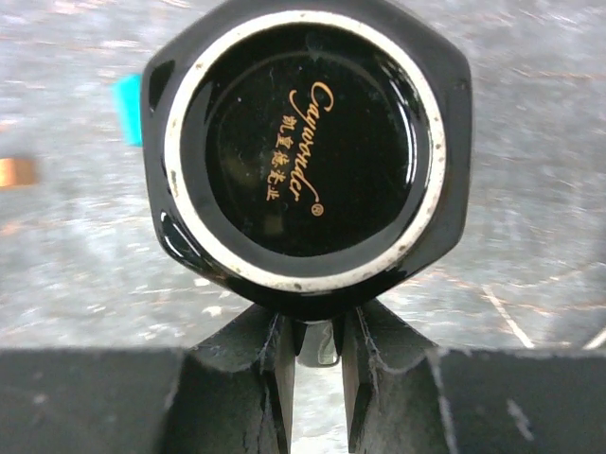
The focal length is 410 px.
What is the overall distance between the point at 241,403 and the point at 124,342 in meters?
0.360

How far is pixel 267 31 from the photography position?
0.072 meters

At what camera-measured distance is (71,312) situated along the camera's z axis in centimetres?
39.2

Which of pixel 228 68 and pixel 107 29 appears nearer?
pixel 228 68

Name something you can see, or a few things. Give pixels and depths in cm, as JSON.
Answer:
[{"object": "mug", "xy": [308, 142], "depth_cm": 8.0}]

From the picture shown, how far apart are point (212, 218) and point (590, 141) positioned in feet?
0.774

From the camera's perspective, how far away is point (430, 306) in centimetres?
26.3

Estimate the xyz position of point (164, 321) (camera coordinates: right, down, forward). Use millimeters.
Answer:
(-116, 79, 350)

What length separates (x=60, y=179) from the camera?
1.270 ft

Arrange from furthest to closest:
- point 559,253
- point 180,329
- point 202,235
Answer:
1. point 180,329
2. point 559,253
3. point 202,235

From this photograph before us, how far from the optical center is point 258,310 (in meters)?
0.100

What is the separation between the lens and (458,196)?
0.250 ft

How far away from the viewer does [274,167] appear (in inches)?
3.17

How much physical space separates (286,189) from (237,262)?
1.7 centimetres

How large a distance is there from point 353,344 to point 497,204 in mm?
196

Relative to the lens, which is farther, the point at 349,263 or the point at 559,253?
the point at 559,253

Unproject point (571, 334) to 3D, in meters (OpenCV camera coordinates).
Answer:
(0.158, 0.063, 0.231)

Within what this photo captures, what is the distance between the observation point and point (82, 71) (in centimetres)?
36.8
